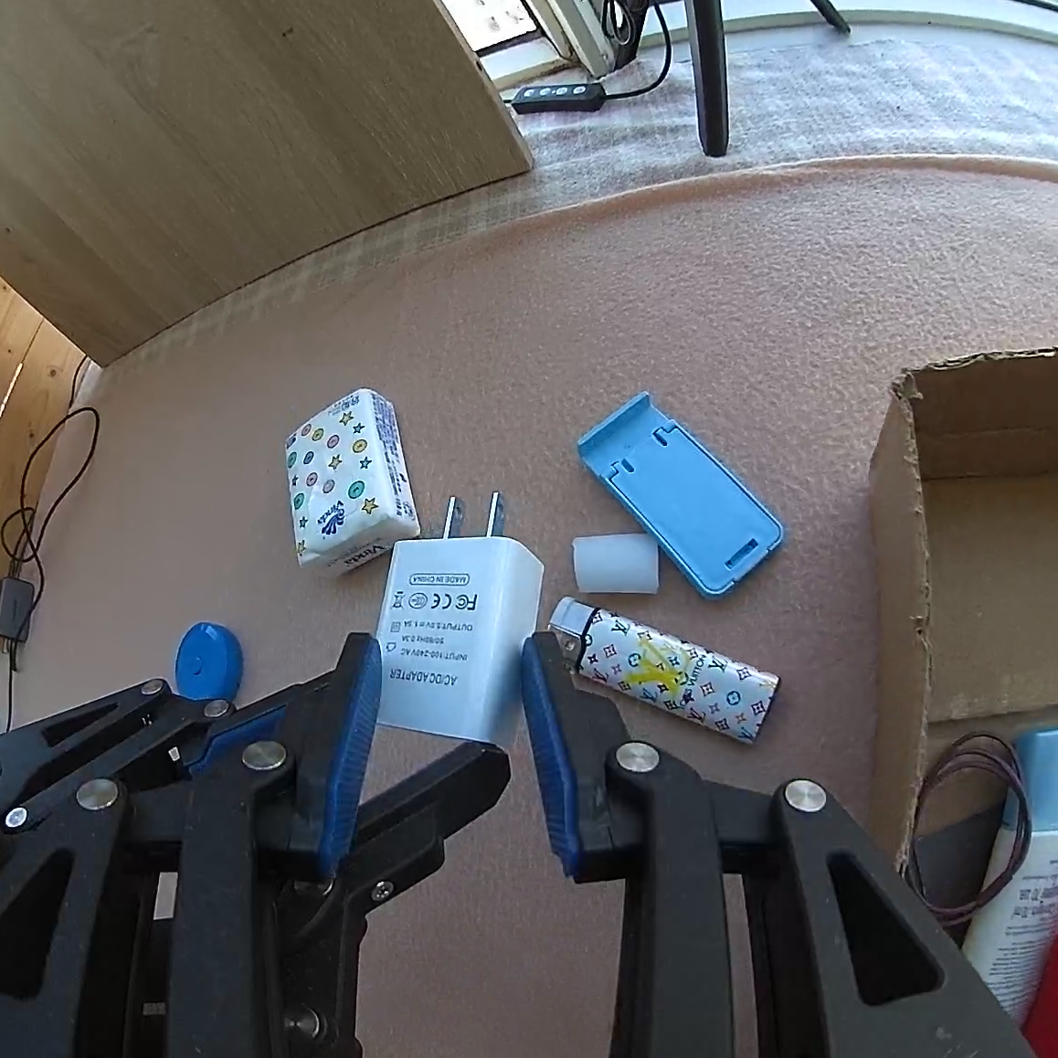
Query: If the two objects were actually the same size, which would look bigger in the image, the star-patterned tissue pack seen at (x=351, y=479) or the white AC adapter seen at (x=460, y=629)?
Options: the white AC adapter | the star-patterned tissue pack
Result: the white AC adapter
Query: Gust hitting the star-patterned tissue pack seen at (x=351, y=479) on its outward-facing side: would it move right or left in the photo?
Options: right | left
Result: right
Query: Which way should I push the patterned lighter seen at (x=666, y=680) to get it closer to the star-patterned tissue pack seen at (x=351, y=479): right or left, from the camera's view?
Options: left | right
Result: left
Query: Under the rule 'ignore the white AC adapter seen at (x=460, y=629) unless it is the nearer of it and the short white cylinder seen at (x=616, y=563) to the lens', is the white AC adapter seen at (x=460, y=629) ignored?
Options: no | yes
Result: no
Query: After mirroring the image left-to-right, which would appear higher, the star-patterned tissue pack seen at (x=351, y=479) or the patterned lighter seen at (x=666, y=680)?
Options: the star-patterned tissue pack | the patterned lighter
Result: the star-patterned tissue pack
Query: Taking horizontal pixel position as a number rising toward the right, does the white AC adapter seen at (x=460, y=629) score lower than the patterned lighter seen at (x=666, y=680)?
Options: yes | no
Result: yes
